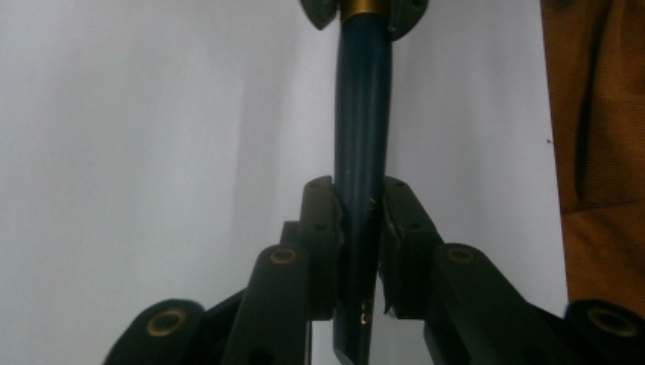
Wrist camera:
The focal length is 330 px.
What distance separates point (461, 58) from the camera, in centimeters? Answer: approx. 18.1 cm
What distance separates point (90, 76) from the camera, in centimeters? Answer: approx. 16.8 cm
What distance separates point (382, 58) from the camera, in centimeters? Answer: approx. 8.3 cm
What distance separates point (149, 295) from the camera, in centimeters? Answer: approx. 14.4 cm
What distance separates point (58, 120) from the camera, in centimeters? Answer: approx. 16.1 cm
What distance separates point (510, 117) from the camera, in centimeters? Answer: approx. 17.3 cm
